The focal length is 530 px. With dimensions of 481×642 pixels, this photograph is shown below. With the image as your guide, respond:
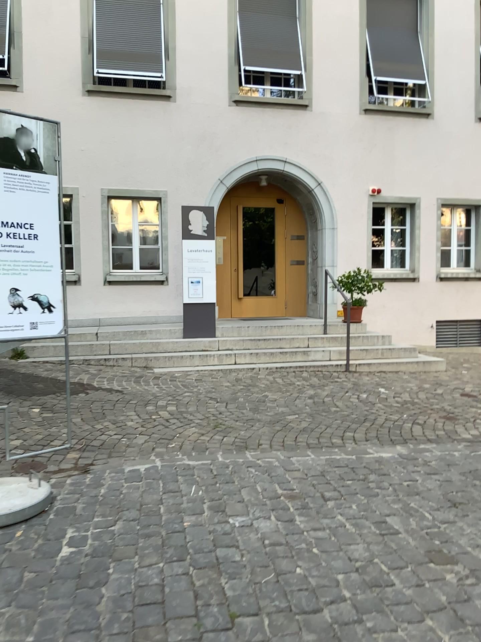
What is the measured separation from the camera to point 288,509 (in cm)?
309

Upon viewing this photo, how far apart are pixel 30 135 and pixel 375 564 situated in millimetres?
2950

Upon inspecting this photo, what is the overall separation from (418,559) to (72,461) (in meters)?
2.42

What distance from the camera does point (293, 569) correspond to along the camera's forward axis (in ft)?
7.81

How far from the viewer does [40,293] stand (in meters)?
3.19

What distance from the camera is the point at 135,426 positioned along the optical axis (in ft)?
15.6

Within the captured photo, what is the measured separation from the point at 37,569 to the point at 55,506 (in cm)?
72

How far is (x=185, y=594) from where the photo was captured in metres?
2.17

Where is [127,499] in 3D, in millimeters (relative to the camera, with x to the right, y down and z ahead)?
(-664, 1099, 3170)

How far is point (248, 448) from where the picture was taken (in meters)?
4.29

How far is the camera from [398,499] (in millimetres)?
3289

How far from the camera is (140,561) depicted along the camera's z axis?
7.96 ft

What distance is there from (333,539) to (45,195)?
2.51 meters

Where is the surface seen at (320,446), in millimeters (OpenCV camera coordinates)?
(677, 1102, 4441)

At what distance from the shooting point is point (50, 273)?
320 cm

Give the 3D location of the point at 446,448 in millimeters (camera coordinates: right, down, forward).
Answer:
(1702, 1111, 4395)
